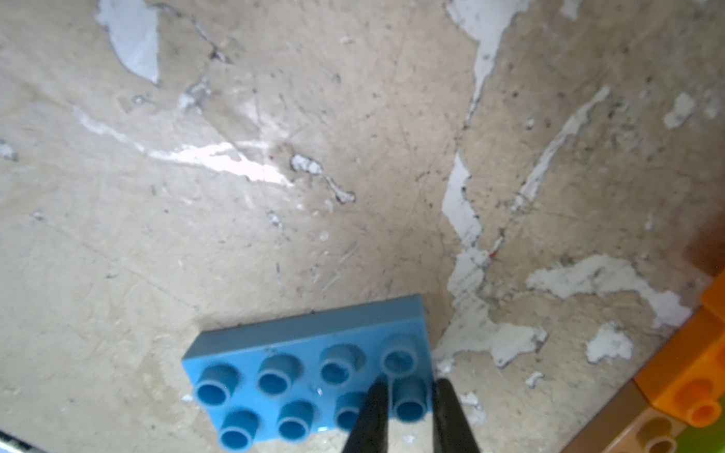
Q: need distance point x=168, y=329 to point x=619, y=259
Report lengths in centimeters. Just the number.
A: 12.6
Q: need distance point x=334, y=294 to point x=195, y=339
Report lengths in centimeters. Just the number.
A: 4.1
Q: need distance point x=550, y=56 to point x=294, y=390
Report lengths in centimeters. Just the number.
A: 10.1
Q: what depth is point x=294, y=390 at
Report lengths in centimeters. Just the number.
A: 10.1
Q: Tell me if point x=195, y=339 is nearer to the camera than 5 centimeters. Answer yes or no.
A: no
